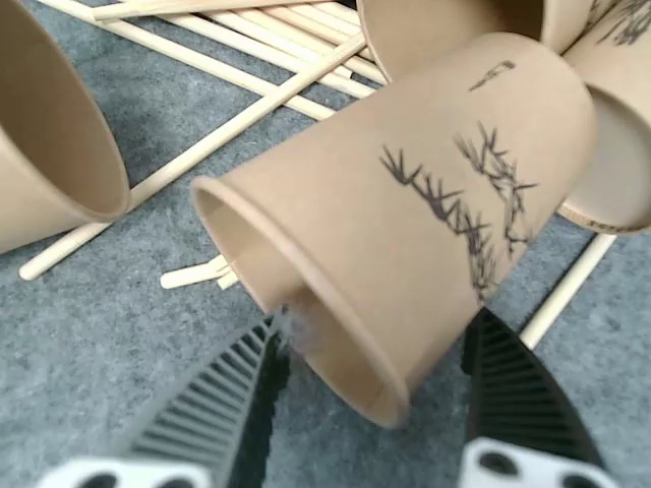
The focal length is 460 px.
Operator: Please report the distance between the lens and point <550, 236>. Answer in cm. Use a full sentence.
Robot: The camera sees point <550, 236> at a depth of 17.4 cm.
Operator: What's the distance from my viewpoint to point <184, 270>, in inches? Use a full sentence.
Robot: The camera sees point <184, 270> at a depth of 6.3 in.
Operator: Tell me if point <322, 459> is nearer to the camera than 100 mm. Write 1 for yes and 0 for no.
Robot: 0
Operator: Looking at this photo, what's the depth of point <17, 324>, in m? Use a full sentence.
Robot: Point <17, 324> lies at roughly 0.153 m from the camera.
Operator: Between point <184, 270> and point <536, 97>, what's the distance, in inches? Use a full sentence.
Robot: The direct distance between point <184, 270> and point <536, 97> works out to 4.7 in.
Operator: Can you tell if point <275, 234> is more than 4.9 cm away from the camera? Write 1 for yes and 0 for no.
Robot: 1
